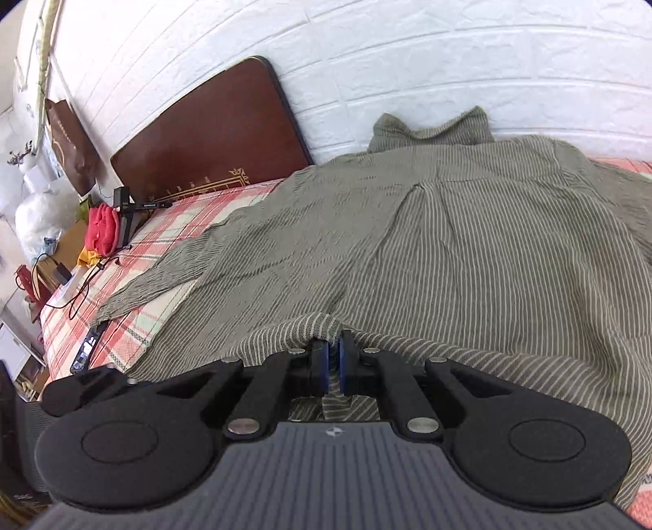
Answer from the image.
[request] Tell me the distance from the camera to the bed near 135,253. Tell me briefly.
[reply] Close to 0.638 meters.
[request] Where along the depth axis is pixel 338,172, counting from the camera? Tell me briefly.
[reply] The depth is 0.445 meters.
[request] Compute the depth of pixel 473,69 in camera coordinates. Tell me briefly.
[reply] The camera is 0.315 meters from pixel 473,69.
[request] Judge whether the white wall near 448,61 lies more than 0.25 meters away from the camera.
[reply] Yes
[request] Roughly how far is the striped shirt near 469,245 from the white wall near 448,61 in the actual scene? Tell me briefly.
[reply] ~0.269 meters
